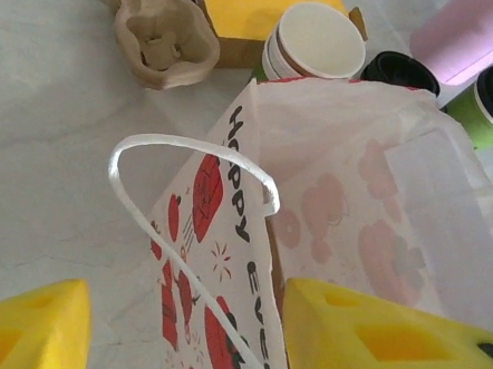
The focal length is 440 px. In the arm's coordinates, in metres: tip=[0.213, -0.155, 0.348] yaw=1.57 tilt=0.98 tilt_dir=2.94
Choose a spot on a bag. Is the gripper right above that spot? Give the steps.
Bag: pixel (392, 213)
Spot straight below the gripper: (76, 354)
Offset right in the image ~ 0.173 m
Offset up in the image ~ 0.075 m
Image right, in the arm's axes = (cos(yaw), sin(yaw)) = (cos(1.57), sin(1.57)) = (0.001, 1.000)
Image up, in the arm's axes = (-sin(yaw), cos(yaw)) = (-1.000, 0.001)
Move = offset right * image right + offset up * image up = 0.173 * (0.001, 1.000) + 0.075 * (-1.000, 0.001) = (-0.075, 0.173) m
Target = tip + move = (0.213, -0.155) + (-0.075, 0.173) = (0.138, 0.018) m
Distance to move = sqrt((-0.075)**2 + 0.173**2) = 0.189 m
Lined up (within 0.02 m)? 0.189 >= 0.02, so no
